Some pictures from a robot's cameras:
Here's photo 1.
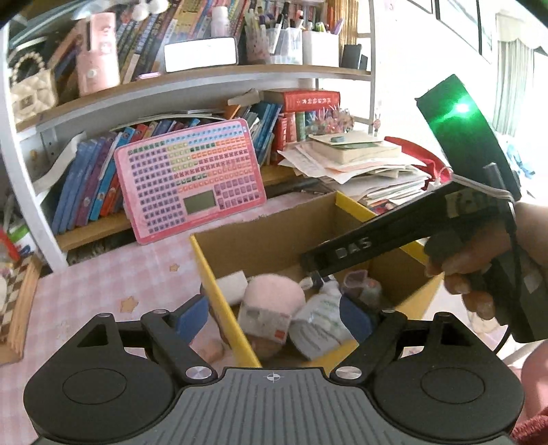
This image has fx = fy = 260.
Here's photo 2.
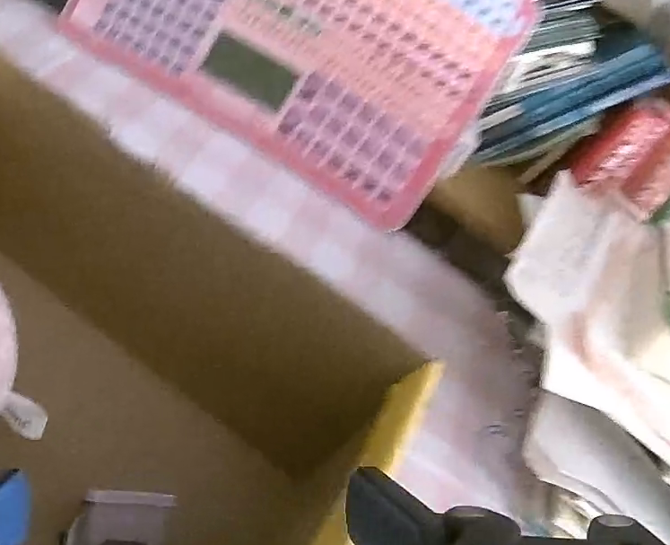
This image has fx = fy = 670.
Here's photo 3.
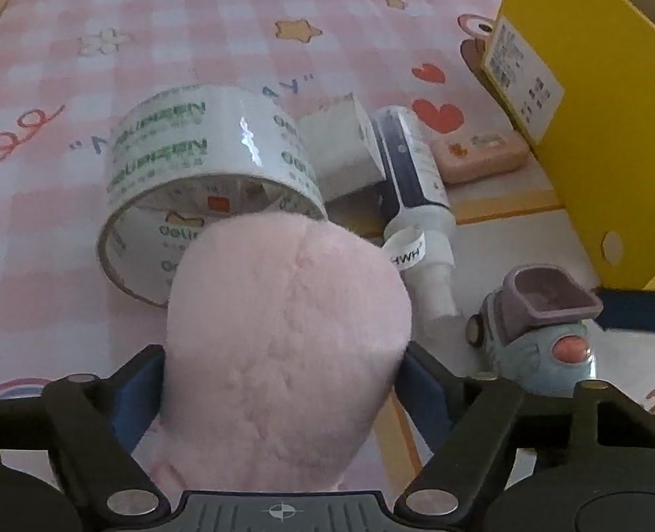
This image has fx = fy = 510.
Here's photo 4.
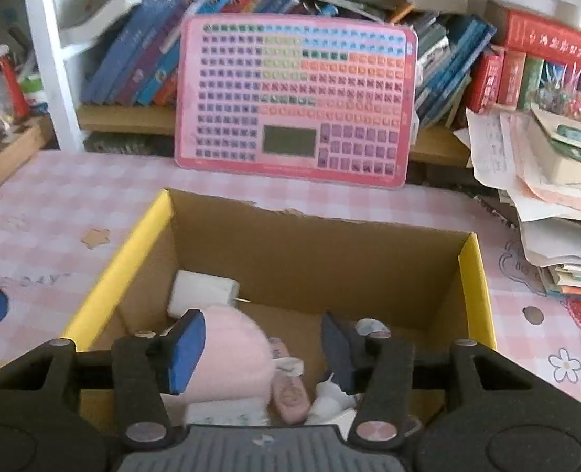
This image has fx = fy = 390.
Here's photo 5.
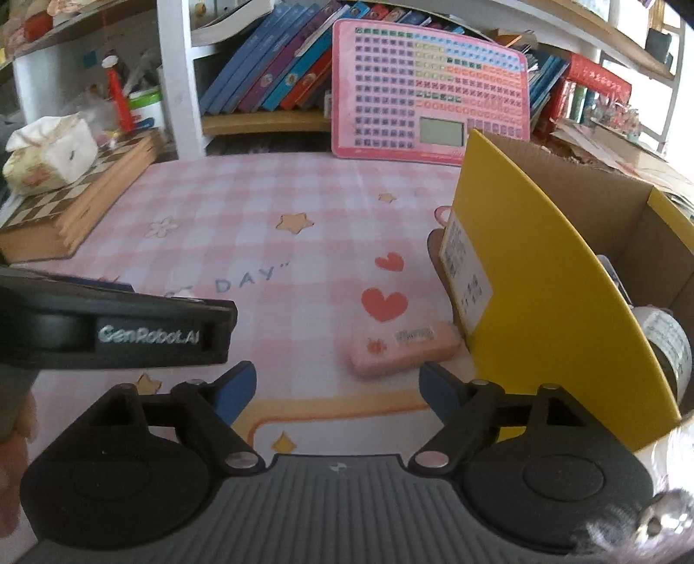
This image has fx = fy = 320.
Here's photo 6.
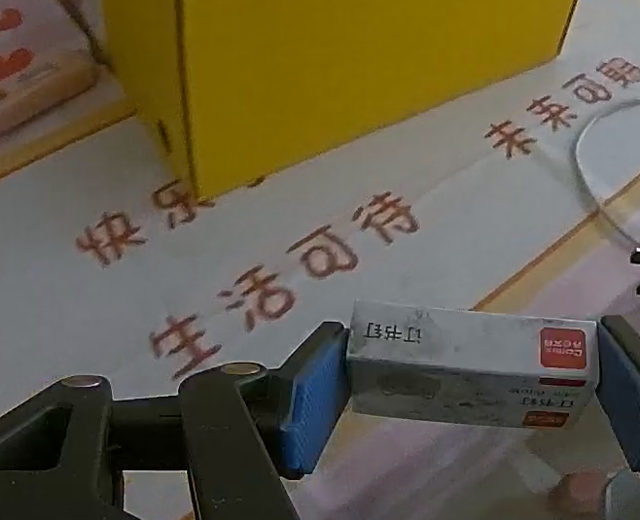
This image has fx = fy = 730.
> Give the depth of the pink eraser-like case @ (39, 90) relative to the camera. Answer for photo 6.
The depth is 13.7 inches.
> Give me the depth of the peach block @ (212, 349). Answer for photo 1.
11.7 inches from the camera.
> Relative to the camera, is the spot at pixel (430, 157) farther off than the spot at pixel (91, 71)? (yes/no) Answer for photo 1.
yes
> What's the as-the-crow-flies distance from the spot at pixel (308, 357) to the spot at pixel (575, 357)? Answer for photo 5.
Around 5.9 inches.
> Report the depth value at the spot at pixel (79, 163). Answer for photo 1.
17.0 inches or so.
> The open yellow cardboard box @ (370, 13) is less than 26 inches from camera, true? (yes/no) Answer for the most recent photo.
yes
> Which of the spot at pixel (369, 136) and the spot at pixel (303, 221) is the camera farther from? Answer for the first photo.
My answer is the spot at pixel (369, 136).
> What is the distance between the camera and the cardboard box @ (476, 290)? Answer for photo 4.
Estimated at 9.1 inches.
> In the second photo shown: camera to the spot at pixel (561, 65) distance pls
19.9 inches or so.
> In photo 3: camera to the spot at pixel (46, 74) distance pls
The spot at pixel (46, 74) sits about 11.2 inches away.
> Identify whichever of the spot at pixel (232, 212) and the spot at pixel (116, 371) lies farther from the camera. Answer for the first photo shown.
The spot at pixel (232, 212), by depth.
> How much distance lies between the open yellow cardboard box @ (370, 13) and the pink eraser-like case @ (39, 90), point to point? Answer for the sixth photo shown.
approx 6.9 inches
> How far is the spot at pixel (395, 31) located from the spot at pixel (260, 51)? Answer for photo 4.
About 7.0 inches, straight-line.
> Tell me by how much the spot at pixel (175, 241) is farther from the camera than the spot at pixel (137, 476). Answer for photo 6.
2.5 inches.
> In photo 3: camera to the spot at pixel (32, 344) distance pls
7.2 inches, roughly.
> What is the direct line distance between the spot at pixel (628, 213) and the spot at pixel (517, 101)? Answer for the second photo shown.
Estimated: 5.2 inches.
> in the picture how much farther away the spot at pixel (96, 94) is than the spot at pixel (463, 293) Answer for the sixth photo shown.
Looks like 2.6 inches.
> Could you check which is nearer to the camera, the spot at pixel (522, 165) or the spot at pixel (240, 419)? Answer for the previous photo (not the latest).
The spot at pixel (240, 419) is closer.
